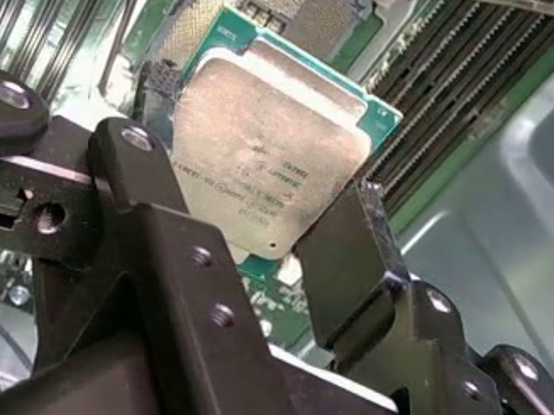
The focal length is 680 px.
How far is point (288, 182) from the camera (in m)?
0.154
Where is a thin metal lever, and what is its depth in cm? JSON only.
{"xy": [507, 0], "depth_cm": 16.2}
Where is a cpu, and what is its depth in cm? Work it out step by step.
Pixel: (273, 151)
Endpoints: (178, 91), (339, 193)
Size in pixels = √((339 - 178)² + (193 - 91)²) = 191 px
Real size ≈ 4.4 cm
Distance = focal length × real size / size in pixels = 680 × 4.4 / 191 = 15.7 cm
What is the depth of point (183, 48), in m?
0.208
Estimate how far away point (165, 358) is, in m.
0.077
